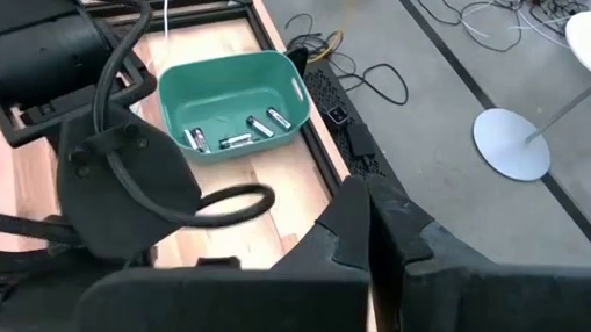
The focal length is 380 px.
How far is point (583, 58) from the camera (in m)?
1.243
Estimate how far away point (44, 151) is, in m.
0.527
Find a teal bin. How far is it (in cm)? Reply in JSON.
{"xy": [217, 91], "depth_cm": 61.0}
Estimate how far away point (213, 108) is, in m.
0.614
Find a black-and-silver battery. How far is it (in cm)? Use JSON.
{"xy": [274, 115], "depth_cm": 62.3}
